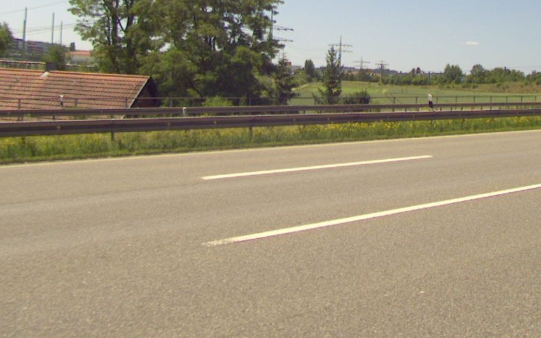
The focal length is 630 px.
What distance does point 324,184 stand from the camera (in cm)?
996

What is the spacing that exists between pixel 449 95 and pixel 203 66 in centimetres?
2022

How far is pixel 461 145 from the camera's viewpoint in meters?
16.9

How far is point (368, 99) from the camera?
43.6 metres

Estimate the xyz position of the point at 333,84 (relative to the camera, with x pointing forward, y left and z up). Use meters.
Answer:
(45.70, -4.64, 5.88)

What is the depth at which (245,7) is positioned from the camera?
125ft

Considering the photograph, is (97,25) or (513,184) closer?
(513,184)

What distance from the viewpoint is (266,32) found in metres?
41.3

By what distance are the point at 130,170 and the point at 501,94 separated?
150ft

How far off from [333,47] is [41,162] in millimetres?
35033

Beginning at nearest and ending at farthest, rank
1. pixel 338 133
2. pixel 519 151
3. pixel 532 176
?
pixel 532 176, pixel 519 151, pixel 338 133

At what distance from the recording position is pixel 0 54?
4496 centimetres

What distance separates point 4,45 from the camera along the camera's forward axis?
4728 centimetres

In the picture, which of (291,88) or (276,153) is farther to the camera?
(291,88)

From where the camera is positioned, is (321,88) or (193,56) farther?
(321,88)

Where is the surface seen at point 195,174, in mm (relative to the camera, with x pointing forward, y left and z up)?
(11175, 1304, -67)

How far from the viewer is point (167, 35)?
38216 millimetres

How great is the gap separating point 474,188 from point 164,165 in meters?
5.87

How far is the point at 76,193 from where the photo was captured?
29.8ft

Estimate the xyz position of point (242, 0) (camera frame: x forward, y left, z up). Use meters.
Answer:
(36.42, 1.61, 9.54)

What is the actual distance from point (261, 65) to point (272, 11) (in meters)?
5.06

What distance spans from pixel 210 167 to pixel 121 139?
4238 mm

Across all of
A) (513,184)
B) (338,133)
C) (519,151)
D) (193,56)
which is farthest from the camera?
(193,56)
